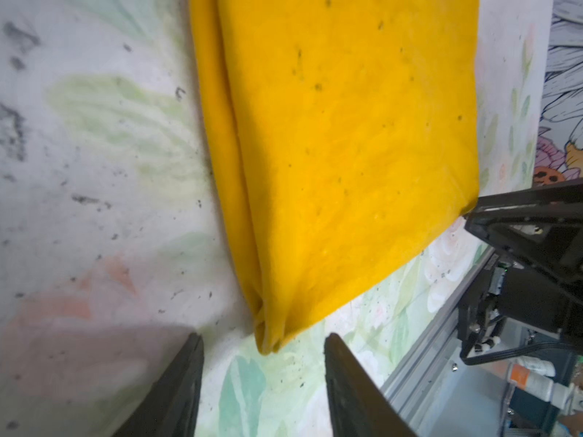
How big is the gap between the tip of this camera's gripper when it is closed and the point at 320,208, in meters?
0.060

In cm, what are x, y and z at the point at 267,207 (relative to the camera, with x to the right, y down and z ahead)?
(-1.0, -0.4, 9.1)

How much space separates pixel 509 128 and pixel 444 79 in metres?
0.251

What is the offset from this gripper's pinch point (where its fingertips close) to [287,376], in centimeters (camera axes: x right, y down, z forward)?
(0.8, 3.1, 3.9)

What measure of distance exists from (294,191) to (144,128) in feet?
0.188

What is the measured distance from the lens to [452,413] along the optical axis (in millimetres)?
360

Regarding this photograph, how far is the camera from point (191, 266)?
0.292 feet

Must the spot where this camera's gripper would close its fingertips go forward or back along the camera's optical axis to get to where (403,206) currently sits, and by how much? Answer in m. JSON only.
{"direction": "forward", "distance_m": 0.064}

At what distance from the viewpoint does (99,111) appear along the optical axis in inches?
2.51

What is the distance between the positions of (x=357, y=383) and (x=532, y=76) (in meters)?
0.506

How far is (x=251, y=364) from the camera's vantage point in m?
0.116

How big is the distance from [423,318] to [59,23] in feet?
0.980

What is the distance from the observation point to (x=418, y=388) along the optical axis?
26.9 cm

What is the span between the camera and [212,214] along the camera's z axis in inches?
3.60

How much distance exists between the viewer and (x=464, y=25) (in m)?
0.180

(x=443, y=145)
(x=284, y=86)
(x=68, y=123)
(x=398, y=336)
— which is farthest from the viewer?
(x=398, y=336)

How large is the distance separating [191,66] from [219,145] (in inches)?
1.01

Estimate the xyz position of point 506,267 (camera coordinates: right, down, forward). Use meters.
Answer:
(0.280, 0.059, 0.359)

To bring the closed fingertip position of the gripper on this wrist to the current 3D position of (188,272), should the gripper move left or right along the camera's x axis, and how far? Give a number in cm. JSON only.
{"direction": "left", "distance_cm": 2.8}

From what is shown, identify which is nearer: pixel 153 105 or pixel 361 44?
pixel 153 105

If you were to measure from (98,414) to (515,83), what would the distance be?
47.8cm

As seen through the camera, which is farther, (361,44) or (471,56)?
(471,56)

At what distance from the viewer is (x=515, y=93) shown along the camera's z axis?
33.9 centimetres

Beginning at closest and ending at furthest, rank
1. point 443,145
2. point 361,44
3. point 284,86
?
point 284,86 < point 361,44 < point 443,145

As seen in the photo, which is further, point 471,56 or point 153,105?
point 471,56

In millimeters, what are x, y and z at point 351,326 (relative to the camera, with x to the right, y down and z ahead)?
(38, 66, 168)

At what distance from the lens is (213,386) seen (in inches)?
4.10
